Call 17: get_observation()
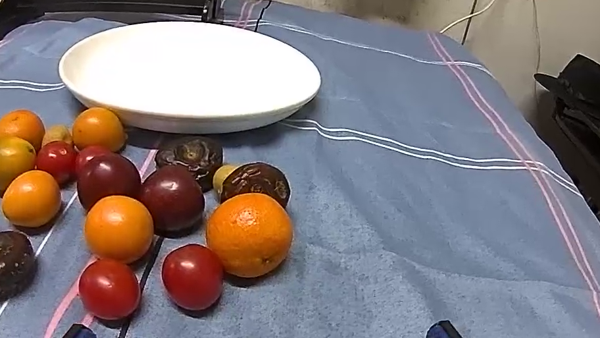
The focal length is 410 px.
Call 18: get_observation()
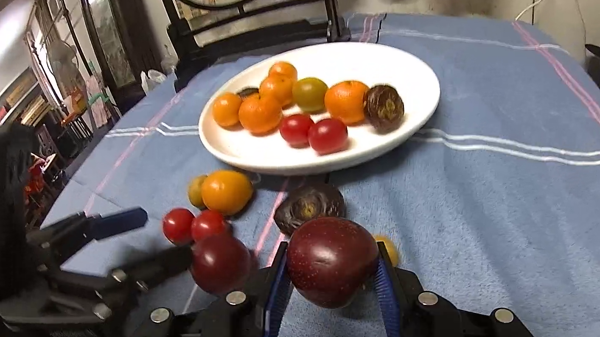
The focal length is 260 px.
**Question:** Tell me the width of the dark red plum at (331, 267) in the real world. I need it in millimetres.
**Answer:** 34

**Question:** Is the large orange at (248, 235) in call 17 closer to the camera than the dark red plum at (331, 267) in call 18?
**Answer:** no

